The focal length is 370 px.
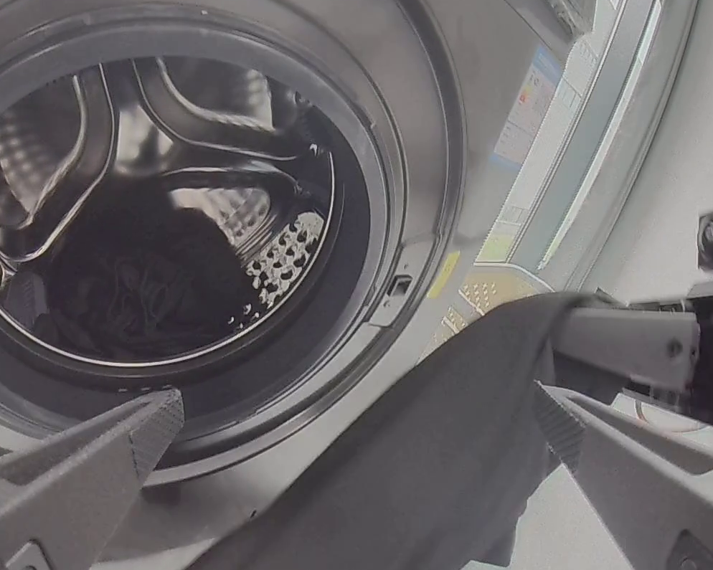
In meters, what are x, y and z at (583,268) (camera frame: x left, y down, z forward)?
(-1.298, -0.051, 1.953)

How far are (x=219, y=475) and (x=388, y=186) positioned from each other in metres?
0.344

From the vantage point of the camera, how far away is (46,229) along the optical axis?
1.250ft

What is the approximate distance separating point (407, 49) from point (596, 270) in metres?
2.368

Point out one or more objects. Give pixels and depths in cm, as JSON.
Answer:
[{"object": "drum", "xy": [237, 219], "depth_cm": 53.9}]

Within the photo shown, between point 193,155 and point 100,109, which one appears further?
point 193,155

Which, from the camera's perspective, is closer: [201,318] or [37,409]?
[37,409]

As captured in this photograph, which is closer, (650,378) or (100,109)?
(650,378)

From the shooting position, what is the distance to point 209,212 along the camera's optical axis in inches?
19.51

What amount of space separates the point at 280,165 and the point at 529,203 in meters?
1.677

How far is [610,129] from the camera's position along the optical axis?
1626mm

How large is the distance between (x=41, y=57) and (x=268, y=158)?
41.6cm

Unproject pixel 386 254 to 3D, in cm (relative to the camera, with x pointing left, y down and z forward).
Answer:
(-2.5, -2.5, 30.8)

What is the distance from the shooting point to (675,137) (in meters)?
1.585

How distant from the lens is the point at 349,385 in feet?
1.296

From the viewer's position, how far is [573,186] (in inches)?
69.84

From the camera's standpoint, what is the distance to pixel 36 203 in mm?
357

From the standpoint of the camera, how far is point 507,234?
190.1 centimetres
